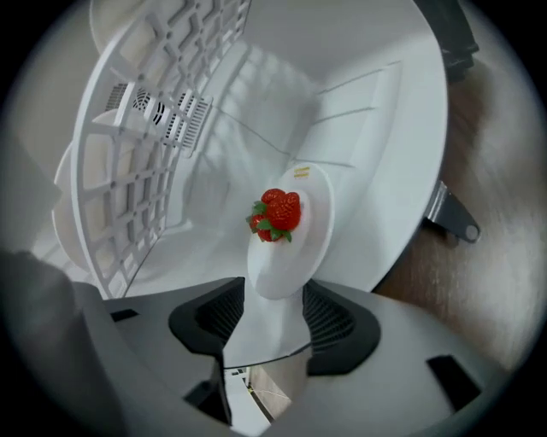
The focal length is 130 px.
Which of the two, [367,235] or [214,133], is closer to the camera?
[367,235]

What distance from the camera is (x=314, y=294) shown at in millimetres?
76

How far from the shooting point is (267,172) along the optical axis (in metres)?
0.213

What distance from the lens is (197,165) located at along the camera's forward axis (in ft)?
0.597

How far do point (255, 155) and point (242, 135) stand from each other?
0.128ft

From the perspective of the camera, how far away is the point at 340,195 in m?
0.106

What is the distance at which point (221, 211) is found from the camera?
0.725 feet

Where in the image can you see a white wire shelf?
(162, 145)

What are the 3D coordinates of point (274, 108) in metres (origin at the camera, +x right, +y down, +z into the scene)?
(0.003, -0.177, 0.174)

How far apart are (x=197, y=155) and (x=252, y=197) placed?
11.4 cm

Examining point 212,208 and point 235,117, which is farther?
point 212,208

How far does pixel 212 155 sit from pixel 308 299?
22.3 cm

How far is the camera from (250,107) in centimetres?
16.6

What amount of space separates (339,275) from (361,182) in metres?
0.075

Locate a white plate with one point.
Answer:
[295,243]

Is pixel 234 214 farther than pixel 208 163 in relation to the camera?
Yes

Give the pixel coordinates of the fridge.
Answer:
[342, 102]

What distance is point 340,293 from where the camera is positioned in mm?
66

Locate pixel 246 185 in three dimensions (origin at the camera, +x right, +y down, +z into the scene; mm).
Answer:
(-45, -55, 215)

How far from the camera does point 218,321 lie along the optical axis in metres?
0.060
